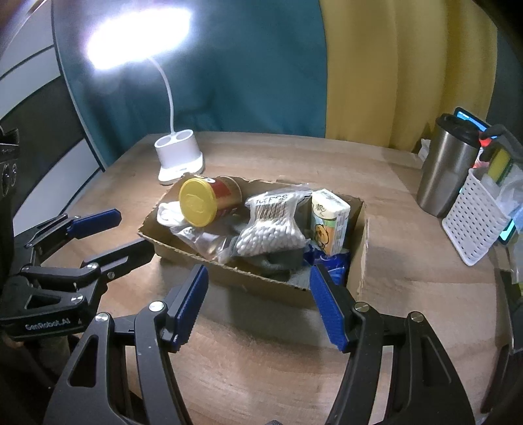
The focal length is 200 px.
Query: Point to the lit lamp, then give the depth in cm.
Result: x=180, y=160, 40.1cm
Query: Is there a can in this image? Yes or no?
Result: yes
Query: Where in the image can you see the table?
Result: x=295, y=157
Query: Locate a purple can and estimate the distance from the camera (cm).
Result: not in this picture
